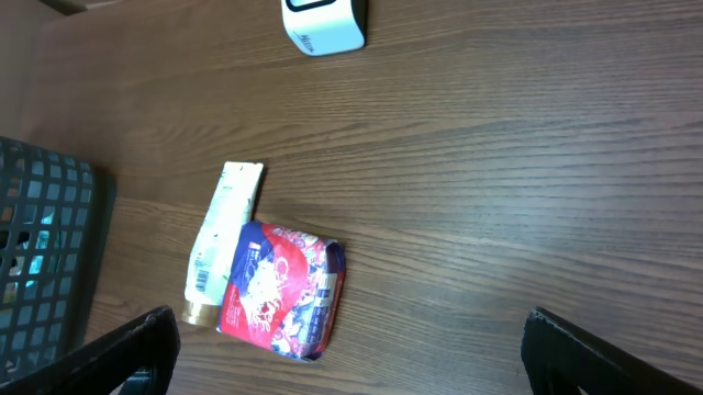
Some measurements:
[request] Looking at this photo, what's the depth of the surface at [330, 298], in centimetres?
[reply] approximately 37.2 cm
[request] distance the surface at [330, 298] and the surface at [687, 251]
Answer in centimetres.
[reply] approximately 31.1 cm
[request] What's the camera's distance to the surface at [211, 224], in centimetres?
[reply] approximately 46.2 cm
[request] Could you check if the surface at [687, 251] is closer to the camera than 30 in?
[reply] yes
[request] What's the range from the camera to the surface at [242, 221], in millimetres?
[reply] approximately 453 mm
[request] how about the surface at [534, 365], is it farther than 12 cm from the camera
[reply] no
